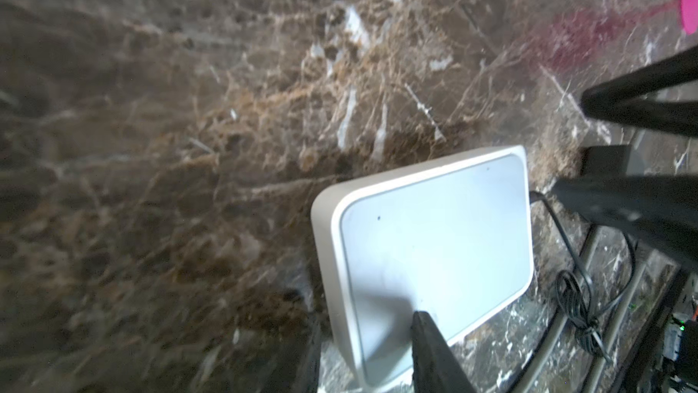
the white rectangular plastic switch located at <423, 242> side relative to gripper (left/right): Right
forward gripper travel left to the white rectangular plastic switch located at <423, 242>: 14 millimeters
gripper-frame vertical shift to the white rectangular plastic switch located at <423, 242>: 26 millimeters up
